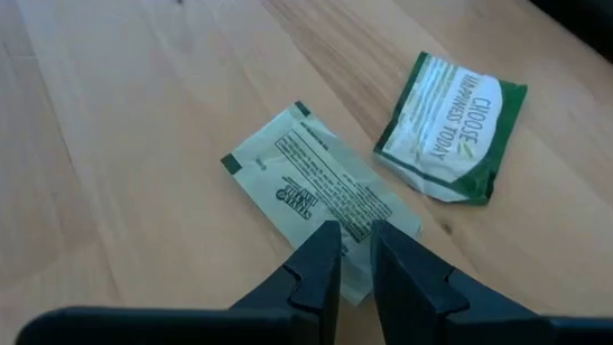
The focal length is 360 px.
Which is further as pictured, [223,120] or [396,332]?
[223,120]

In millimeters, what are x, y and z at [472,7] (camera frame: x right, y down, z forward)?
(69, -69, 149)

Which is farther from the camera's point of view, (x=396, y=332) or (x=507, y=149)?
(x=507, y=149)

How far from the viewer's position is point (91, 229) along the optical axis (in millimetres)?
120

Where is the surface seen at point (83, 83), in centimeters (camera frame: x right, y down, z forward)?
(-9.0, -3.6, 14.6)

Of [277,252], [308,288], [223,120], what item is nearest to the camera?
[308,288]

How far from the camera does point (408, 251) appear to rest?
82 millimetres

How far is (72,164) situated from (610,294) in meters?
0.178

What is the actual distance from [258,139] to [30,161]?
8.4 centimetres

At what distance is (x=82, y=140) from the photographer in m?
0.135

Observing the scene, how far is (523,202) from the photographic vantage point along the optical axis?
0.374 feet

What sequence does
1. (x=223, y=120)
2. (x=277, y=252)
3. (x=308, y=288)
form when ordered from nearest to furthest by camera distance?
1. (x=308, y=288)
2. (x=277, y=252)
3. (x=223, y=120)

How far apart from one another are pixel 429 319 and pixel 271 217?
6.6 centimetres

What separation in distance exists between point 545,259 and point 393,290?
0.192 feet

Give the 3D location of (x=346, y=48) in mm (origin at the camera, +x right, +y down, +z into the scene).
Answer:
(16, -49, 144)

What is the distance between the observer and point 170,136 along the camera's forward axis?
5.23 inches

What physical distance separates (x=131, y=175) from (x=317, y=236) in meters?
0.075

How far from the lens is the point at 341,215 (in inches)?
4.51

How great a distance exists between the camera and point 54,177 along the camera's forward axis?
12.9 centimetres

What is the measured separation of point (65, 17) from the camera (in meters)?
0.162

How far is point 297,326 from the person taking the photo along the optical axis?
38mm

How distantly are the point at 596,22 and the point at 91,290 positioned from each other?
203mm

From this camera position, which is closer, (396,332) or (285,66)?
(396,332)
